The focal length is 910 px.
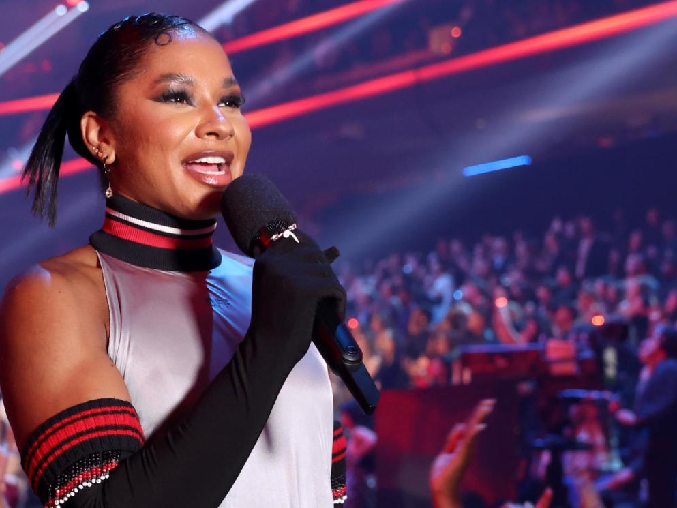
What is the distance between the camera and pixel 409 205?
43.6 feet

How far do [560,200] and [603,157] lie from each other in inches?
31.3

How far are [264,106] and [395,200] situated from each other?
2.89 metres

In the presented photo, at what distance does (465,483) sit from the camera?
3924 mm

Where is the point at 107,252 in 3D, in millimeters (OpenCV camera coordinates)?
(-350, -2, 1375)

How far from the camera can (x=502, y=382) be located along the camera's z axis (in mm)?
3964

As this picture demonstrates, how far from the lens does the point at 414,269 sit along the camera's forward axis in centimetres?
1006

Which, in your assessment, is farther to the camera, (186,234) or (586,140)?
(586,140)

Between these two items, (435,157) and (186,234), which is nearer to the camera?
(186,234)

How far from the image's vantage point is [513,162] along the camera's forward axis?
11997 mm

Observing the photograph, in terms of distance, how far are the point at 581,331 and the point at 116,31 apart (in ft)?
18.1

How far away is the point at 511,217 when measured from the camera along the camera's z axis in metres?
12.3

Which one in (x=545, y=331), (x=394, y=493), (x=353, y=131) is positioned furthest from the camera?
(x=353, y=131)

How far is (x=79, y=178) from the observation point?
518 inches

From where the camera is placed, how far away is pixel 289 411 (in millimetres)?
1289

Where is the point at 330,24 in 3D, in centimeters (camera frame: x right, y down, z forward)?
(-9, -264, 1053)

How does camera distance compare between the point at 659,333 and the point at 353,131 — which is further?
the point at 353,131

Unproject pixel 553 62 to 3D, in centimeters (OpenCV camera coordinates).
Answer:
(233, -208, 997)

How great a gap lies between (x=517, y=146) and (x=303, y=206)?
344cm

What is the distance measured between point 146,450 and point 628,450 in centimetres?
547

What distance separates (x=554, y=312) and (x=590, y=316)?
281 millimetres

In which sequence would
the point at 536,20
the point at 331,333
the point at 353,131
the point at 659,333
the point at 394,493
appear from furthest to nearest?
the point at 353,131
the point at 536,20
the point at 659,333
the point at 394,493
the point at 331,333

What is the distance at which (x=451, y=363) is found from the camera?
6301 millimetres
